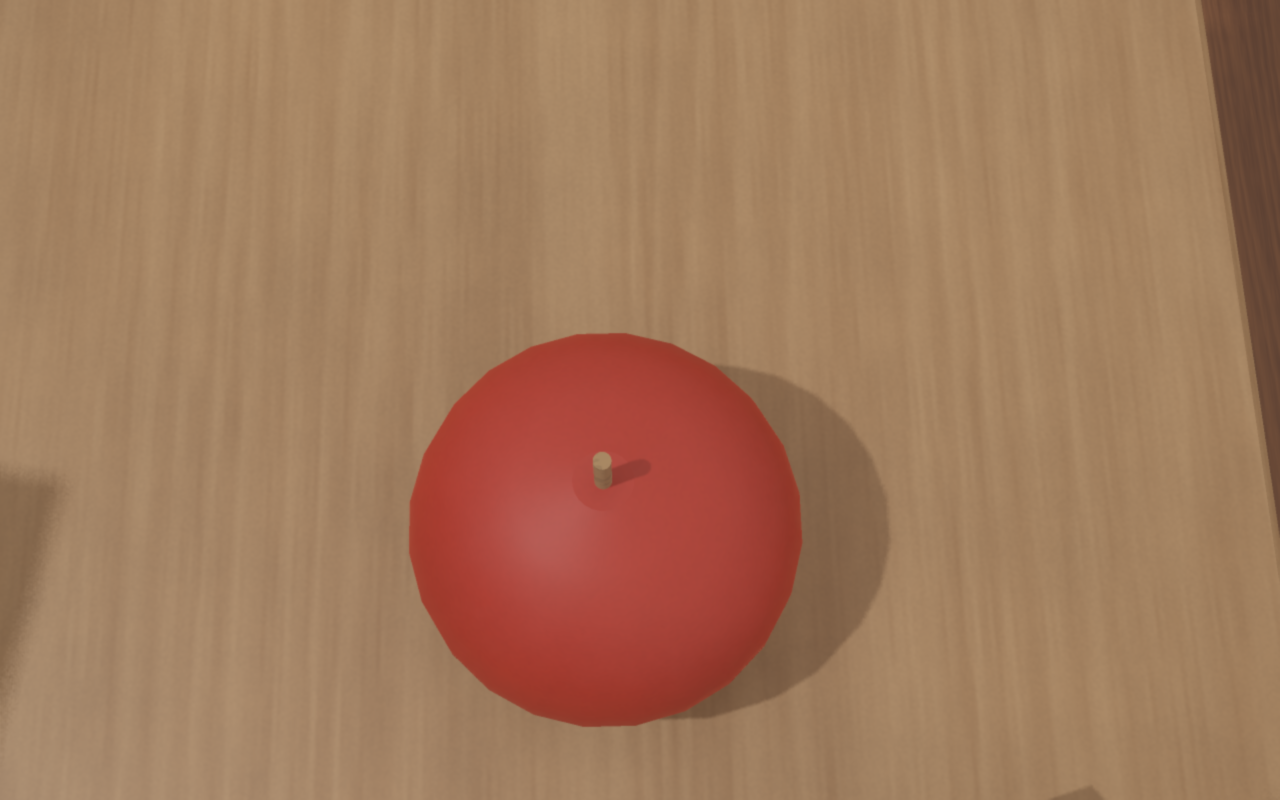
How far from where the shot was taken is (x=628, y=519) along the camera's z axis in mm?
238

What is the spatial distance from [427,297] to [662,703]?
3.73 inches

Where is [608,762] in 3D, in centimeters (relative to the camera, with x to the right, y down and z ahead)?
(-0.5, 6.0, 28.2)

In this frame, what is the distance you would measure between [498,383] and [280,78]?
10.1cm

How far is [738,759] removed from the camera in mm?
283

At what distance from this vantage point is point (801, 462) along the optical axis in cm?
29.8

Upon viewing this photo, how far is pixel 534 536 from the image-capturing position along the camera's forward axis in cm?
23.8

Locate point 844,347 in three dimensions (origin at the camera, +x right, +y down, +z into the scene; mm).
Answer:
(37, -9, 305)

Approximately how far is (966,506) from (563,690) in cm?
8.8

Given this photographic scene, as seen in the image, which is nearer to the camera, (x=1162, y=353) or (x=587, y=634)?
(x=587, y=634)

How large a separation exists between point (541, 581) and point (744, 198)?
10.4cm

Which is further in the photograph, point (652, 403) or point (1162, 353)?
point (1162, 353)

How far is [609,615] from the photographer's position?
0.781 ft

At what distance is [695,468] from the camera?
0.24 m

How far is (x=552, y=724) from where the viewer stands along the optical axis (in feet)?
0.93

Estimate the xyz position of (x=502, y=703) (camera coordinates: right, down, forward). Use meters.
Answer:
(-0.023, 0.051, 0.285)

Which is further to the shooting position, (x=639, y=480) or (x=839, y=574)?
(x=839, y=574)

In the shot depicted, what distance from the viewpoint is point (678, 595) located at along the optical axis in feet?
0.78

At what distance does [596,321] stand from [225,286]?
0.07 metres

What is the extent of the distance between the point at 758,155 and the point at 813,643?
0.09m

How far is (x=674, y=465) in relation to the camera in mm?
241
